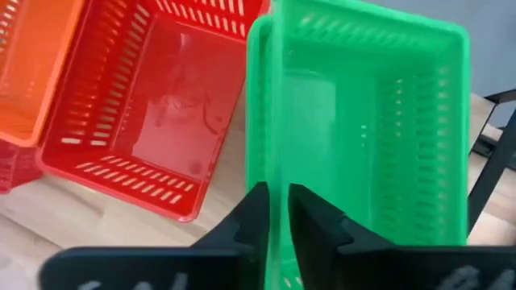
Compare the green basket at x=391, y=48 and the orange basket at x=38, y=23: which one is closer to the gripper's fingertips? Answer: green basket
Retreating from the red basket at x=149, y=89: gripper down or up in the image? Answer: down
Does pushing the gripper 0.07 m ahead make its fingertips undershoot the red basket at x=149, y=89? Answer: yes
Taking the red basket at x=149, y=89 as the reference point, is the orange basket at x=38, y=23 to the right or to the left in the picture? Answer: left
